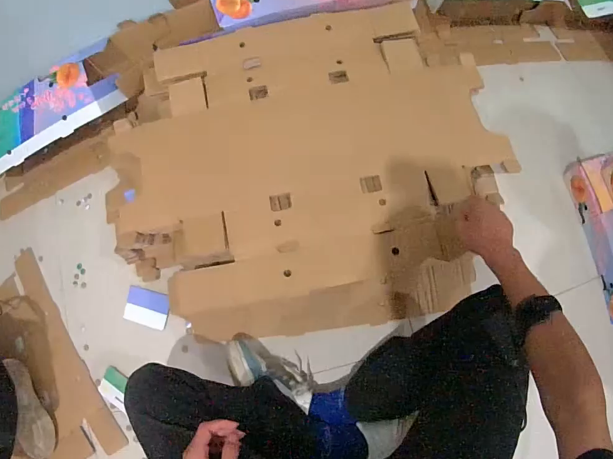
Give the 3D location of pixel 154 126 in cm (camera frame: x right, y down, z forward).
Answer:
(-32.6, -23.5, 78.1)

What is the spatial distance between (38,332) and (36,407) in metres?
0.203

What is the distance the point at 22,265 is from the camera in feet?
2.854

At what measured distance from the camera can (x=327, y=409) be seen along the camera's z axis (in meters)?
0.657

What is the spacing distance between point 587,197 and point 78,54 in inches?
50.15

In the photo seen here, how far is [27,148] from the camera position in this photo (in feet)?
2.592

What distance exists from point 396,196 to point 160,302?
558 millimetres

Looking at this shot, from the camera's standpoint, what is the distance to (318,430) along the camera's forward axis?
2.082 feet

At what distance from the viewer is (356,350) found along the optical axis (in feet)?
2.488

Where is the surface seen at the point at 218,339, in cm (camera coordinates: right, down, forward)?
(-18.9, 23.5, 78.9)

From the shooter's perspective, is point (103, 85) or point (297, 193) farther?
point (103, 85)

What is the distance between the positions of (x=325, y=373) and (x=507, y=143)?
666mm

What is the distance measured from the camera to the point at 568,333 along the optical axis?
366 millimetres

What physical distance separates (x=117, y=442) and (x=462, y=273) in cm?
88.0

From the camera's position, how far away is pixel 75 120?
795 mm

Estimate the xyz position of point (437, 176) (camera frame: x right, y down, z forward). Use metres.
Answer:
(0.261, -0.109, 0.736)

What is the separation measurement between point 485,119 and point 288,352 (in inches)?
30.80

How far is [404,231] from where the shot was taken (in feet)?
2.298

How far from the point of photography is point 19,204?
923mm

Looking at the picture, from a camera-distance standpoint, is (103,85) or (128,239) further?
(103,85)
